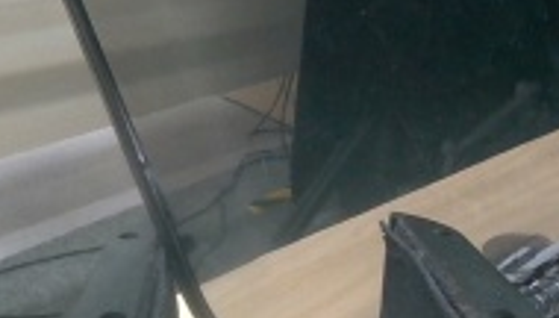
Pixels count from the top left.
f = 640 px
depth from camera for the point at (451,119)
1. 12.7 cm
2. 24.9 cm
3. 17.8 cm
3. 17.8 cm
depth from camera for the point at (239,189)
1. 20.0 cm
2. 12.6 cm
2. 12.6 cm
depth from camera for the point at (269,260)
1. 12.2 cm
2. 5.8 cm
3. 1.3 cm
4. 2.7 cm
1. 12.2 cm
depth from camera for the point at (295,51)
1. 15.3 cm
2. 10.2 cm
1. 15.3 cm
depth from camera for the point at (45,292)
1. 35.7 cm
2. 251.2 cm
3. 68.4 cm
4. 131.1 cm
4. 131.1 cm
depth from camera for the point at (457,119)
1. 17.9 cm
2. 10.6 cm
1. 17.9 cm
